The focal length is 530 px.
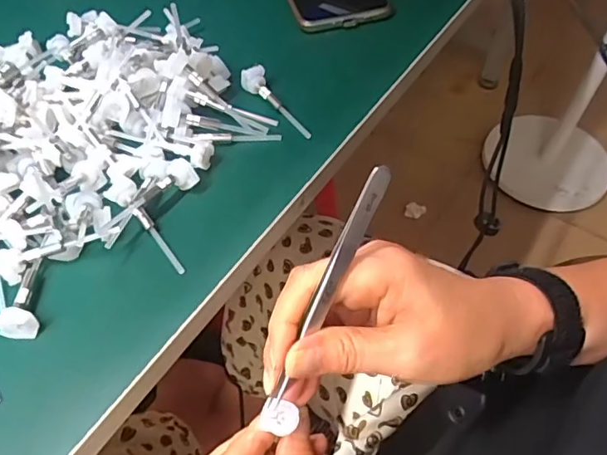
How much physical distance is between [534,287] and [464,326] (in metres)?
0.06

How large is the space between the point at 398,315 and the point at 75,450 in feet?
0.53

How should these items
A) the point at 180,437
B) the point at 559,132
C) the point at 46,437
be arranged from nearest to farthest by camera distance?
the point at 46,437 < the point at 180,437 < the point at 559,132

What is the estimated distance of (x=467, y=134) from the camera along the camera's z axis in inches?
53.96

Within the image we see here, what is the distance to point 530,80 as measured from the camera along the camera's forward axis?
1.46 metres

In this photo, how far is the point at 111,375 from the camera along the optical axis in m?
0.27

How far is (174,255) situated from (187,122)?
0.295 ft

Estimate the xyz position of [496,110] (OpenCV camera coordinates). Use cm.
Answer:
(49.9, -30.5, 136.9)

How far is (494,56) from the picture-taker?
1.29 m

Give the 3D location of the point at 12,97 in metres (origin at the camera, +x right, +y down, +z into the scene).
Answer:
(-0.183, -0.082, 0.336)

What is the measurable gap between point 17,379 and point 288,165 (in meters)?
0.19

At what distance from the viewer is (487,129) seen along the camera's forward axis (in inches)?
54.19

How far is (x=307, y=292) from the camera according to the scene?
244 millimetres

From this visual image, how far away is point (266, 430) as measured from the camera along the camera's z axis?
10.32 inches

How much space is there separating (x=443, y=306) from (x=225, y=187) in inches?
6.15

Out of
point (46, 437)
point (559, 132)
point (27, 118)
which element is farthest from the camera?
point (559, 132)

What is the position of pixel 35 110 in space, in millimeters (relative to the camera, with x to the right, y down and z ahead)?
(-169, -74, 336)

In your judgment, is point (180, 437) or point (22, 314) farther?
point (180, 437)

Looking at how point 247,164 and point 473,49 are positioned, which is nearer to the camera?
point 247,164

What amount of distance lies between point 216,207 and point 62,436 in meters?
0.15

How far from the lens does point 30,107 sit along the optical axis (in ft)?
1.10

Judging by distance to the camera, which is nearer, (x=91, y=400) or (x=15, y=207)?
(x=91, y=400)

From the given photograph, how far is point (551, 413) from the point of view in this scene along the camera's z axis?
0.30m
